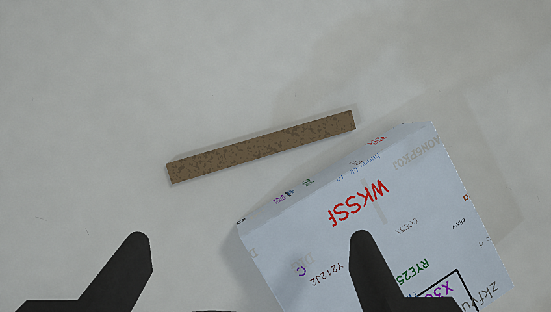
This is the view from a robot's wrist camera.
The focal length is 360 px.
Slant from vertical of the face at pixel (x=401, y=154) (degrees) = 90
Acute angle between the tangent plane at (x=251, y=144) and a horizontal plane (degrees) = 0
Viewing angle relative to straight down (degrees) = 9
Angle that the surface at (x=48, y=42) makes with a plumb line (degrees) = 90
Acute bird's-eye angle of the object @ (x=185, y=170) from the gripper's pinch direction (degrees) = 16
